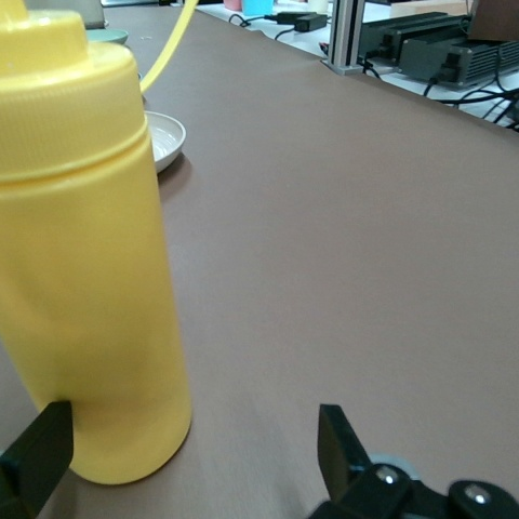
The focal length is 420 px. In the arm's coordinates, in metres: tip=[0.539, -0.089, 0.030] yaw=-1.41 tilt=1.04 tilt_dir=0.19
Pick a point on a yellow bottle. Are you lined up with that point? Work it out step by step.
Yellow bottle: at (20, 118)
Spot straight below the gripper: (207, 457)
Gap right in the image ≈ -0.027 m
Gap up in the image ≈ -0.007 m (as if seen from straight overhead; perspective puts the point's pixel above the landing spot)
Image right, in the arm's axes = (cos(yaw), sin(yaw)) = (cos(-1.41), sin(-1.41)) = (0.160, -0.987)
Image up, in the arm's axes = (-sin(yaw), cos(yaw)) = (0.987, 0.160)
Move = gap right × image right + gap up × image up = -0.027 × (0.160, -0.987) + (-0.007) × (0.987, 0.160) = (-0.011, 0.026) m
Goal = tip + move = (0.539, -0.089) + (-0.011, 0.026) = (0.528, -0.063) m
Length of the move = √((-0.011)² + 0.026²) = 0.028 m
Lined up (within 0.02 m)? 0.028 ≥ 0.02, so no
